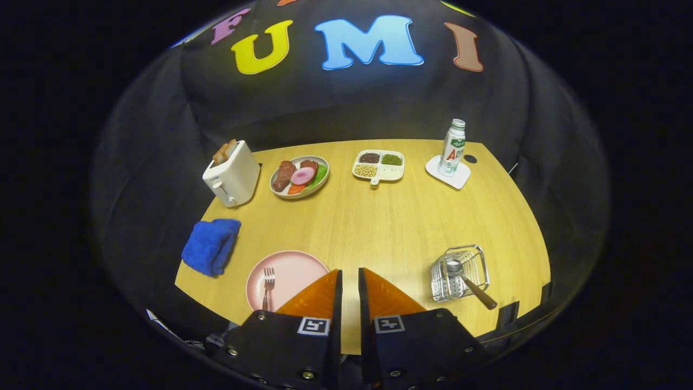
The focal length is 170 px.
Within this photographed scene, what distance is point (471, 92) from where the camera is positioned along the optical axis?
437mm

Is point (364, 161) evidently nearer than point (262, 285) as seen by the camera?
No

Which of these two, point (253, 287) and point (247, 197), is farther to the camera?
point (247, 197)

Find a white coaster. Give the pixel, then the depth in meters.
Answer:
[452,181], 0.468 meters

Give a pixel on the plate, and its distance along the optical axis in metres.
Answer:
(294, 267), 0.341 metres

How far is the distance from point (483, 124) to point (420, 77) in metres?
0.382

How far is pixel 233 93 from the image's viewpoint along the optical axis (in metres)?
0.480

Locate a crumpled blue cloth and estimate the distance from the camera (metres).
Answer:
(211, 244), 0.318 metres

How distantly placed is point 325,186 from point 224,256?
15.19 inches

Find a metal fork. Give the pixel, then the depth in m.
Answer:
[268,286], 0.307 m

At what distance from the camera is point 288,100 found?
1.837 ft

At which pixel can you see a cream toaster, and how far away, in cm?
(231, 173), 41.6 cm

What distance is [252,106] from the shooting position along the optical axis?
1.844 feet

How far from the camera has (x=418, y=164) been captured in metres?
0.554

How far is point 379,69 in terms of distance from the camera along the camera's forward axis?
441 mm

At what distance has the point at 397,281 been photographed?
30.3 cm

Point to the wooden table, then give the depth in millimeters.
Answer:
(379, 222), 415 millimeters

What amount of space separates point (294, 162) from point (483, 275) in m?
0.712

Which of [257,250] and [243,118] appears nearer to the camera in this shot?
[257,250]

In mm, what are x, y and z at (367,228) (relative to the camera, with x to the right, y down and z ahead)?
(37, 81, 408)

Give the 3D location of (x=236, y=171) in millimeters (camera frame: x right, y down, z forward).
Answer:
(-345, -92, 437)

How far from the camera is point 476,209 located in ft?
1.271

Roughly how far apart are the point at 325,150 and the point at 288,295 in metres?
0.618
